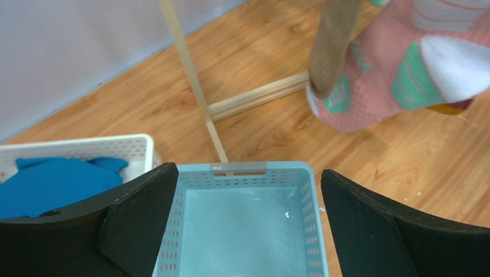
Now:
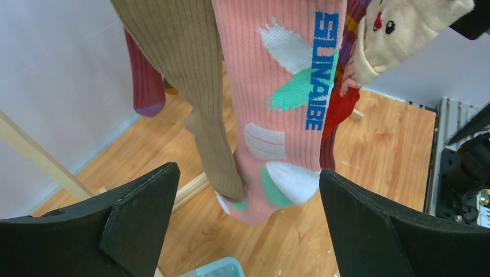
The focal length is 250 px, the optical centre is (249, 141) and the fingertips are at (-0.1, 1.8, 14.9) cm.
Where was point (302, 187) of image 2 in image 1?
[472, 77]
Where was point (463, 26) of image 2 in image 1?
out of view
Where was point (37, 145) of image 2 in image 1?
out of view
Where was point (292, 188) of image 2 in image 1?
[455, 76]
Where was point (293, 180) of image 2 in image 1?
[460, 65]
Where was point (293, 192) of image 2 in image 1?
[454, 82]
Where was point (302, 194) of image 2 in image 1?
[467, 87]
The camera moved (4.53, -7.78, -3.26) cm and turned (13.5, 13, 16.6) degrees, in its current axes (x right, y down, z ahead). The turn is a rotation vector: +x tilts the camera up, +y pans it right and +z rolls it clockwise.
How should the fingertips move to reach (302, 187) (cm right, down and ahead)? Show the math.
Same point in image 1: (472, 77)
Lens distortion: small
With the camera's turn undone = (472, 77) rotated by (-13.5, -13, -16.6) degrees = (365, 99)
Shift in y = 99 − 187 = -88 px
Pixels from centre = 99 − 141 = -42 px
Depth = (focal length × move down − pixels from centre × move ahead) / shift = (250 × (-7.78) − (-42) × (-3.26)) / (-88) = (-1945 − 136.92) / (-88) = -2081.92 / (-88) = 23.7 cm
Right of the camera = (x − centre x) × depth / focal length = (302 − 249) × 23.7 / 250 = 5.0 cm
Down from the camera = (y − centre y) × depth / focal length = (187 − 141) × 23.7 / 250 = 4.4 cm
From the fingertips = (right, down, depth) − fingertips = (5.0, 4.4, 23.7) − (-0.1, 1.8, 14.9) = (5.1, 2.6, 8.8) cm
Between the fingers? no
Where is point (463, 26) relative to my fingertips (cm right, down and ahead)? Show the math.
Same point in image 1: out of view, so can't triangulate
Depth by eye ≈ 19.3 cm
Right of the camera ≈ 16.8 cm
Down from the camera ≈ -8.9 cm
From the fingertips = (right, down, depth) − fingertips = (16.8, -8.9, 19.3) − (-0.1, 1.8, 14.9) = (16.9, -10.7, 4.4) cm
Between the fingers? no
